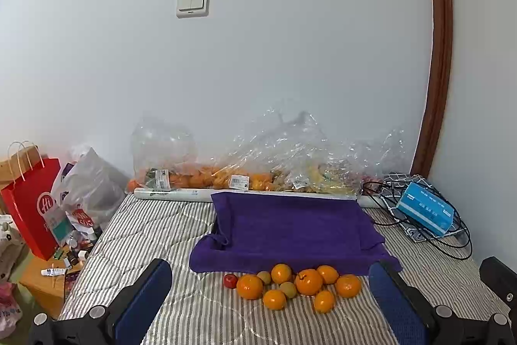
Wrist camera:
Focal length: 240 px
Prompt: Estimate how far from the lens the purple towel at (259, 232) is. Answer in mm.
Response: About 491 mm from the camera.

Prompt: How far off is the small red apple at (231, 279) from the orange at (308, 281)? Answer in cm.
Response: About 12.3 cm apart.

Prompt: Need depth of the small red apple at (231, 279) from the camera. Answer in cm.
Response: Roughly 36.2 cm.

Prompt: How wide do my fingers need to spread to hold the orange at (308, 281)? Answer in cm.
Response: Approximately 4.5 cm.

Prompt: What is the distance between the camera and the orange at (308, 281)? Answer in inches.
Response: Around 13.6 in.

